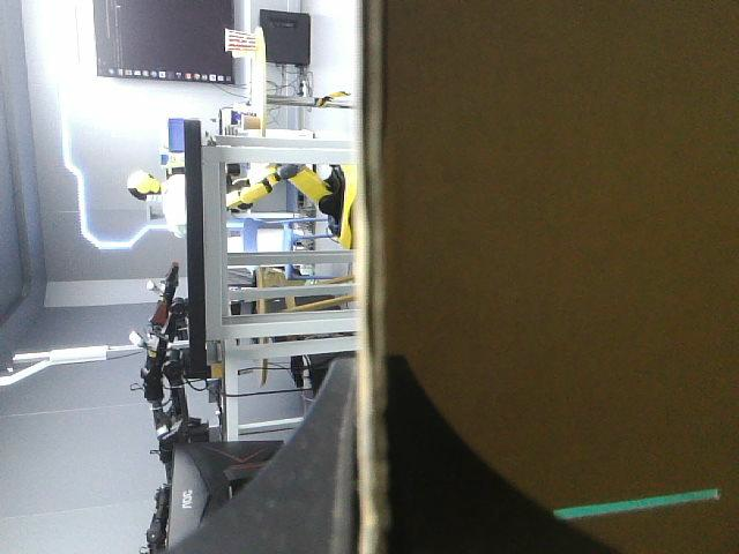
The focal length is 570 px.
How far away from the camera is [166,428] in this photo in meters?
1.974

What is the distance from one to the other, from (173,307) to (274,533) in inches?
78.11

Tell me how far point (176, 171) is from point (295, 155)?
34.87 inches

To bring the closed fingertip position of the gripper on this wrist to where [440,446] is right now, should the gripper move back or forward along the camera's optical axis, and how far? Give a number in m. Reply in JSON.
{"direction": "back", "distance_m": 0.039}

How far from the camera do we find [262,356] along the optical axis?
201.6 cm

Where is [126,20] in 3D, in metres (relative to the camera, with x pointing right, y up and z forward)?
(-2.004, 1.923, 4.848)

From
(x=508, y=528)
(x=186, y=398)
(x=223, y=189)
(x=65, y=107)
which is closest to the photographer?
(x=508, y=528)

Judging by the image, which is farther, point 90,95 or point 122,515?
point 90,95

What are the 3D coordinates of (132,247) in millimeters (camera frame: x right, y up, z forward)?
(-2220, 9, 5477)

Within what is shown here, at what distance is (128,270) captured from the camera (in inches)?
218.47

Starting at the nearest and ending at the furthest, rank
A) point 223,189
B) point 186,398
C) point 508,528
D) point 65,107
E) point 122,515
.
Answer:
point 508,528 → point 223,189 → point 186,398 → point 122,515 → point 65,107

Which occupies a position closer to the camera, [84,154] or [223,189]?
[223,189]

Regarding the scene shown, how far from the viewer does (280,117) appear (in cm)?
501.1

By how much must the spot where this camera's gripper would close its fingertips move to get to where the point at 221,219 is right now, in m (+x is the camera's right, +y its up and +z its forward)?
(-0.417, 0.115, 1.530)

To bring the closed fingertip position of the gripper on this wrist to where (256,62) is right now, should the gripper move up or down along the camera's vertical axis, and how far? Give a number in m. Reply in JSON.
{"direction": "up", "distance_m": 0.996}

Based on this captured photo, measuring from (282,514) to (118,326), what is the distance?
5564mm

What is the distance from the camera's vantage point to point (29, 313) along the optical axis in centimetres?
517.2

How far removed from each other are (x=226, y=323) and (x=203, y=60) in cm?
394.5

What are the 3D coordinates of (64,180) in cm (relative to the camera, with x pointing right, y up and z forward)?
(-268.4, 60.8, 514.5)

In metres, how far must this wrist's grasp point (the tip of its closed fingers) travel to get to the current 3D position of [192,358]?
1.707

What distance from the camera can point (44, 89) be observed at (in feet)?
16.023

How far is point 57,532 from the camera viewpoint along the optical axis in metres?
2.664

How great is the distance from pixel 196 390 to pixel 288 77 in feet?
12.502

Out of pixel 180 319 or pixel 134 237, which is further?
pixel 134 237

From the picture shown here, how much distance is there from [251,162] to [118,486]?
7.202ft

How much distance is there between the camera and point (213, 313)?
171.0 cm

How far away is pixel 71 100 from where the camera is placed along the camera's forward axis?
4.961 meters
